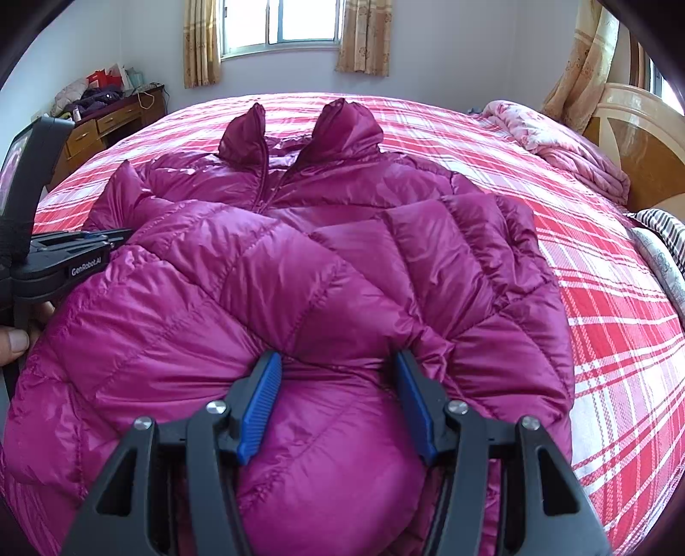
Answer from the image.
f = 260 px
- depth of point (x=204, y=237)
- Approximately 4.7 inches
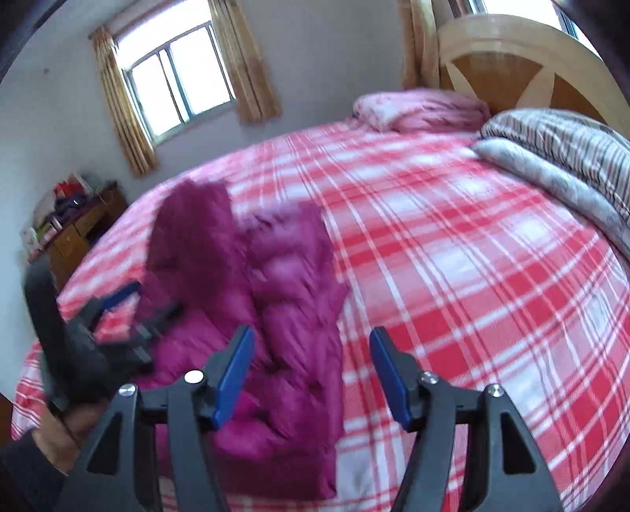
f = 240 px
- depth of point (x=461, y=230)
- Approximately 10.7 inches
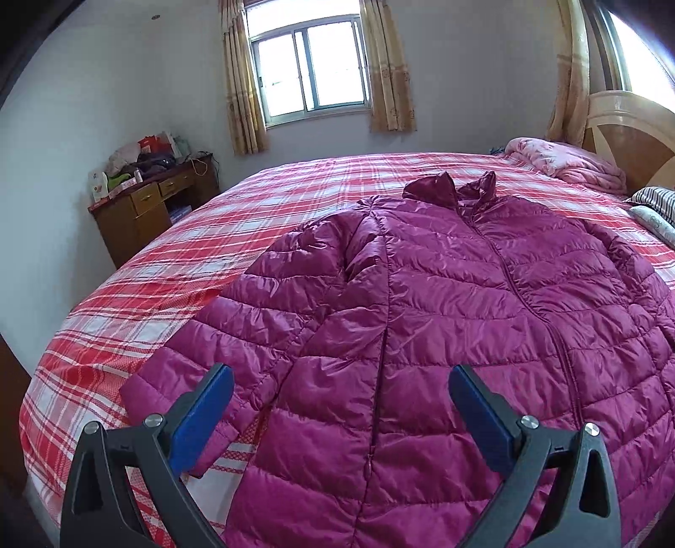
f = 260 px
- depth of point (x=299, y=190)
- Approximately 28.1 inches
